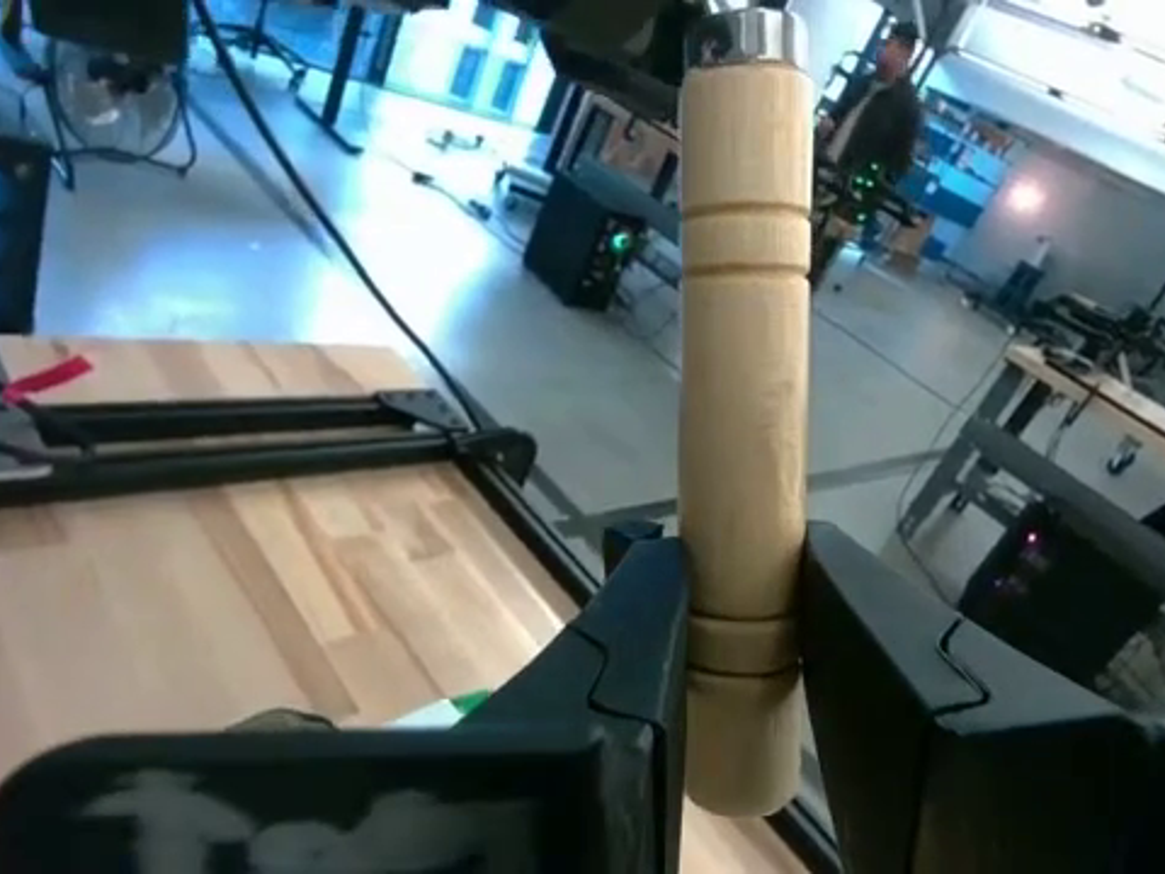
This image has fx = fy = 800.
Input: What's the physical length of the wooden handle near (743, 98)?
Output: 8.9 cm.
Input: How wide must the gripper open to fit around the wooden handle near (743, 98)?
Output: 1.5 cm.
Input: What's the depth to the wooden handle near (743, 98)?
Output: 8.7 cm.
